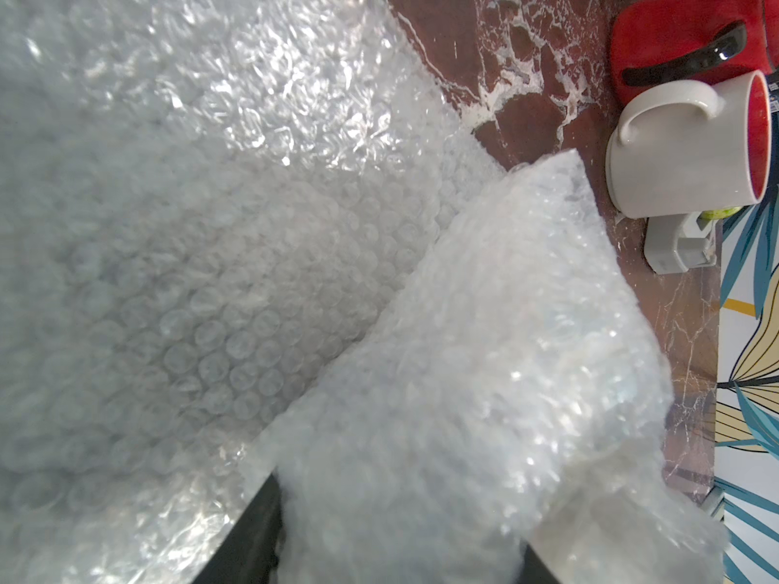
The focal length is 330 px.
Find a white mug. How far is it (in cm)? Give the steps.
Position in the image: (688, 151)
Opposite edges: (680, 80), (696, 211)
Apparent size = √((696 − 680)² + (211 − 80)²) = 132 px
True size ≈ 9.3 cm
Distance from the camera = focal length × true size ÷ apparent size = 330 × 9.3 ÷ 132 = 23.3 cm
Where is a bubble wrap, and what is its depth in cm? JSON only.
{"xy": [188, 177], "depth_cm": 10.9}
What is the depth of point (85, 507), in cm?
9.8
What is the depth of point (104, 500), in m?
0.101
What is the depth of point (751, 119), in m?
0.213
